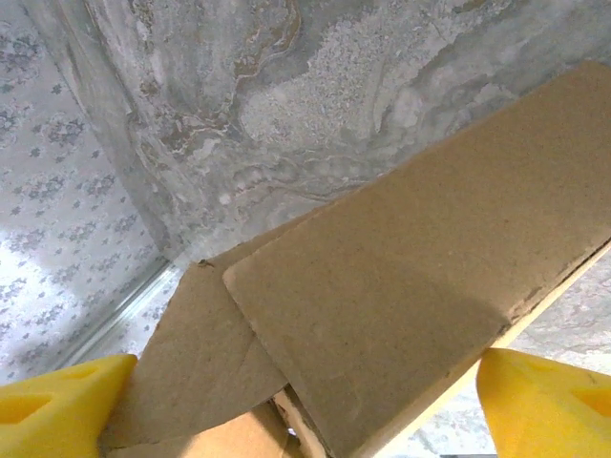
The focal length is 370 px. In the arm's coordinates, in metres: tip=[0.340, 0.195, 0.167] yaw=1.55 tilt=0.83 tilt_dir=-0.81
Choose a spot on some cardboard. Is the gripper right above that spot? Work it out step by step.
Cardboard: pixel (374, 302)
Spot straight below the gripper: (520, 77)
Offset right in the picture: about 0.005 m (as if seen from straight overhead; perspective puts the point's pixel left of the landing spot)
Offset up in the picture: about 0.016 m (as if seen from straight overhead; perspective puts the point's pixel below the landing spot)
Picture right, in the arm's axes = (cos(yaw), sin(yaw)) = (cos(1.55), sin(1.55)) = (0.021, 1.000)
Picture up, in the arm's axes = (-sin(yaw), cos(yaw)) = (-1.000, 0.021)
Move = offset right * picture right + offset up * picture up = 0.005 * (0.021, 1.000) + 0.016 * (-1.000, 0.021) = (-0.016, 0.005) m
Goal = tip + move = (0.340, 0.195) + (-0.016, 0.005) = (0.324, 0.200) m
Length of the move = sqrt((-0.016)^2 + 0.005^2) = 0.017 m
Lined up (within 0.02 m)? 0.017 < 0.02, so yes
